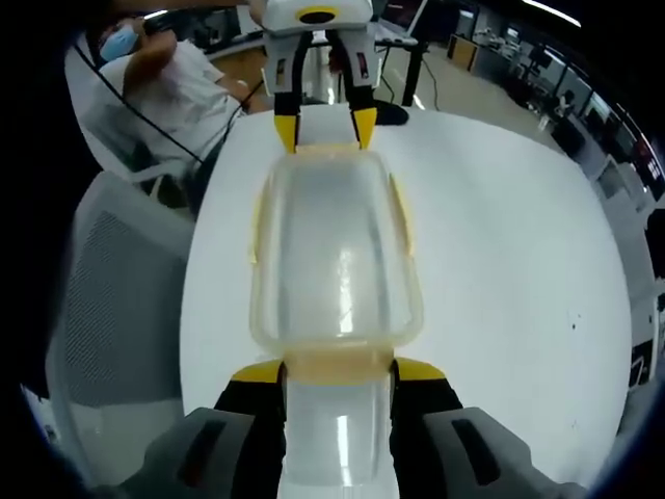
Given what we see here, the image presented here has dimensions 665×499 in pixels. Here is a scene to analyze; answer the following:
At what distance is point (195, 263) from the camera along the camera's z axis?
0.787ft

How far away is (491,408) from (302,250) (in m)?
0.290

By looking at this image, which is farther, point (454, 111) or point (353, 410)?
point (454, 111)

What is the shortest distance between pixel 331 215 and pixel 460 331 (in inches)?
7.43

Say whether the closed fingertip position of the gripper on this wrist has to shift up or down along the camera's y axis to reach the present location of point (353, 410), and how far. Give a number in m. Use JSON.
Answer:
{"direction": "down", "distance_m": 0.097}

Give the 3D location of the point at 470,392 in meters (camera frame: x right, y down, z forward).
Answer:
(0.151, 0.153, 0.177)

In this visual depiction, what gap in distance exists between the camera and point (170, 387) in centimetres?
18.6

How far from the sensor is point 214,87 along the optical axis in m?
0.503

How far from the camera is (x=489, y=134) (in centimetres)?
36.3

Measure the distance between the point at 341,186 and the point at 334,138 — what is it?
0.518 feet

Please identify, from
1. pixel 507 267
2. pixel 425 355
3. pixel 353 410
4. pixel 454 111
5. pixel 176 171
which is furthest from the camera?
pixel 454 111

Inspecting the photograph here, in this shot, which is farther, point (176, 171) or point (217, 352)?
point (176, 171)

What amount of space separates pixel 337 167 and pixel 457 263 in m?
0.181

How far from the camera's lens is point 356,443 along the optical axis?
0.162m

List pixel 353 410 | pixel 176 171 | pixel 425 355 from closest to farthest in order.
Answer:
pixel 353 410, pixel 425 355, pixel 176 171

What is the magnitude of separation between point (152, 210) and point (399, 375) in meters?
0.304

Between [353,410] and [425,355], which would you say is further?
[425,355]

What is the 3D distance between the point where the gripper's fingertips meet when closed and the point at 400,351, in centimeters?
10.0

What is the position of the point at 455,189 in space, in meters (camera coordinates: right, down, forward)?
(0.179, -0.100, 0.284)

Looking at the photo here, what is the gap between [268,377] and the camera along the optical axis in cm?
8.5

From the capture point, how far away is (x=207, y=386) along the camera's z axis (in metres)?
0.183

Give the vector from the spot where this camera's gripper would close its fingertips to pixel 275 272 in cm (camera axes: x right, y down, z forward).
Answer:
(-6.4, -4.1, 6.1)

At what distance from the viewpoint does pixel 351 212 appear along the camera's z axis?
213 millimetres

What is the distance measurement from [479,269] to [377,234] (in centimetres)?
15.0

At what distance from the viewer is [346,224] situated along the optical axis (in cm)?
20.8

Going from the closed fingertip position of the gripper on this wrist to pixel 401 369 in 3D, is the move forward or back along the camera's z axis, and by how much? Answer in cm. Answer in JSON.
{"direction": "back", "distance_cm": 3.6}

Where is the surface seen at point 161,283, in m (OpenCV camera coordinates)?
(-0.220, 0.034, 0.212)
